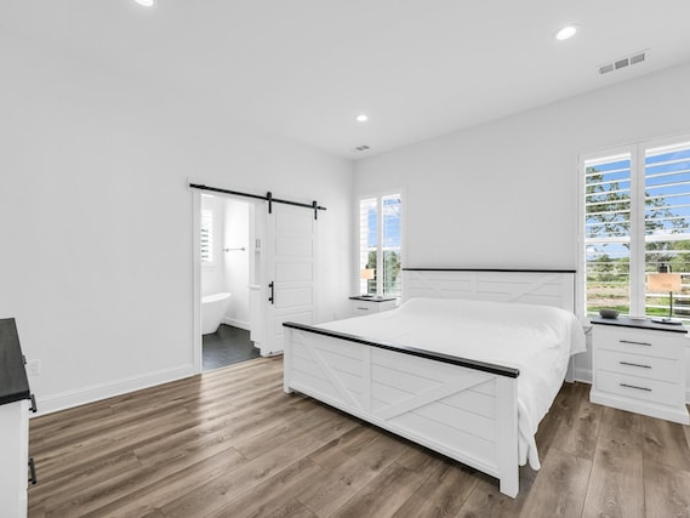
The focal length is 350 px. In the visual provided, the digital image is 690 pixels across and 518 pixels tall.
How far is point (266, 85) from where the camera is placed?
11.0 ft

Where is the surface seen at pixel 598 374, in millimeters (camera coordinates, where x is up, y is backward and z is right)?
(-992, -2923, 2187)

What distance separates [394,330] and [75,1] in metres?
3.28

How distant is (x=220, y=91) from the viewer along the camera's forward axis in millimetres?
3472

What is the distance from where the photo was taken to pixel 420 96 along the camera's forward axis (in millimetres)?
3525

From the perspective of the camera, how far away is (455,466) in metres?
2.05

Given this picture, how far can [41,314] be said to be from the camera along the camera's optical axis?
2825 millimetres

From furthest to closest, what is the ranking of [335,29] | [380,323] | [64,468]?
1. [380,323]
2. [335,29]
3. [64,468]

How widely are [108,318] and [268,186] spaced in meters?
2.28

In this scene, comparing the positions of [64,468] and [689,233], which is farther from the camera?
[689,233]

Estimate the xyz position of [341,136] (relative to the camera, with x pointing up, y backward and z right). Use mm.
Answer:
(1641, -4627, -42)

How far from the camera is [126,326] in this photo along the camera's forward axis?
3259 millimetres

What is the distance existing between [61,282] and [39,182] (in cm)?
81

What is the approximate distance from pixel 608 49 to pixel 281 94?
2.85 m

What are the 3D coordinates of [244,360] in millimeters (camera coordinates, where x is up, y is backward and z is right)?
(-1253, -4281, -1232)

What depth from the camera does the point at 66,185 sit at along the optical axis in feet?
9.61

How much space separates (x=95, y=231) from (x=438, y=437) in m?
3.22

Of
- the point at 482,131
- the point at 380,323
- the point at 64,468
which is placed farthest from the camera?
the point at 482,131

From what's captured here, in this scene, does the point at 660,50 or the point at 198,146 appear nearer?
the point at 660,50

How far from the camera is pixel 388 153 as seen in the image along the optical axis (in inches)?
204

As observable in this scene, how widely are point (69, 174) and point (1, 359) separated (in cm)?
219

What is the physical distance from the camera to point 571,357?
3392mm

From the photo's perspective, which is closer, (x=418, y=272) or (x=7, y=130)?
(x=7, y=130)
